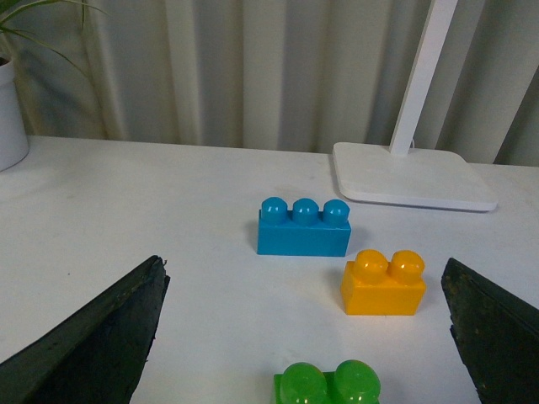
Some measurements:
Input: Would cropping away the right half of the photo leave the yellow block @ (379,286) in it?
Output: No.
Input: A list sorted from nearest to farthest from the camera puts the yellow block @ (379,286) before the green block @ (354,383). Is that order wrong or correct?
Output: Wrong.
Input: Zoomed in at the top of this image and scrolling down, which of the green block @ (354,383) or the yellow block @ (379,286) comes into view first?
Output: The yellow block.
